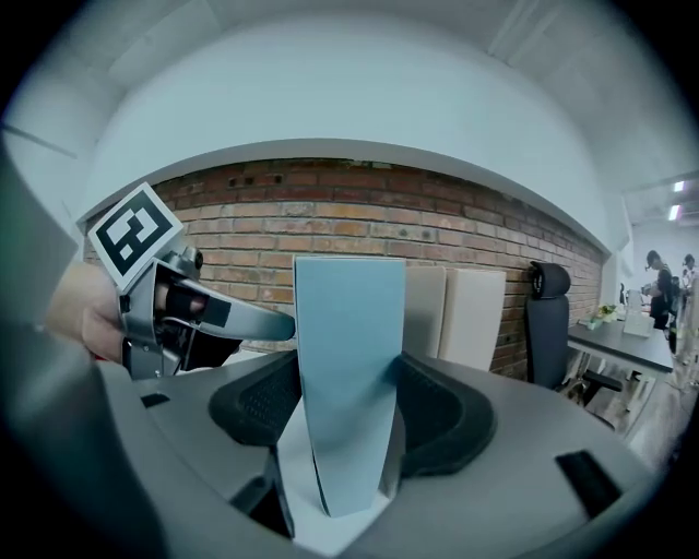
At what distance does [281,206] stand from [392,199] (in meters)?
0.385

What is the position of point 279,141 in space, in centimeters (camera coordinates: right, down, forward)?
(-20.7, -38.7, 38.0)

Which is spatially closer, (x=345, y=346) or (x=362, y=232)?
(x=345, y=346)

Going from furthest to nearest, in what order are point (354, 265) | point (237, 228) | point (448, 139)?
point (237, 228)
point (448, 139)
point (354, 265)

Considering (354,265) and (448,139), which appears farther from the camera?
(448,139)

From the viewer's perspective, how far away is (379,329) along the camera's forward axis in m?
0.079

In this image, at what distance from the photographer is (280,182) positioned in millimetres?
516

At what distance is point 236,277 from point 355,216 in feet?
1.534

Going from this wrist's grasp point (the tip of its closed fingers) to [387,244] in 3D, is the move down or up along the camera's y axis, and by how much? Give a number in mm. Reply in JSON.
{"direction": "up", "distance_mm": 154}

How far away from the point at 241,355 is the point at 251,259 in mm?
341

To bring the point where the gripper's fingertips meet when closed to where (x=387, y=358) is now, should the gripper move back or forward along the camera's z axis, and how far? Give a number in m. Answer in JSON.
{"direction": "back", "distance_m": 0.026}

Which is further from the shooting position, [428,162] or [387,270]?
[428,162]

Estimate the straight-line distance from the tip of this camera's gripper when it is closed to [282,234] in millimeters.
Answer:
507

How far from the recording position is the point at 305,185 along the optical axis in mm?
520

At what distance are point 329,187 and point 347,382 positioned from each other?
574 mm

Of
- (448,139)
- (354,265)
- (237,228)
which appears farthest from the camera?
(237,228)

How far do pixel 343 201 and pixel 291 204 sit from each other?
0.179 metres

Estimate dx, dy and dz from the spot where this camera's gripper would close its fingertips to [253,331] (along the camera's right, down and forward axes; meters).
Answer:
(-0.064, -0.011, 0.002)

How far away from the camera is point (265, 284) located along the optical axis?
0.523 metres

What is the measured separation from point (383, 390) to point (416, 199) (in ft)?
1.979

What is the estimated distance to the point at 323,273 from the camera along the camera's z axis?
73 mm

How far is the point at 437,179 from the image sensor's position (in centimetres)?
53.4

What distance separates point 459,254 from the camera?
547mm

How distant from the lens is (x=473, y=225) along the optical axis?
547 mm

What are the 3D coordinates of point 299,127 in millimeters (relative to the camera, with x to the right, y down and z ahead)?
(-147, -429, 374)

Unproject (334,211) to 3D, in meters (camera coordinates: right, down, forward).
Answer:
(-0.052, -0.210, 0.527)

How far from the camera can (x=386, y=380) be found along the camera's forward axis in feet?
0.270
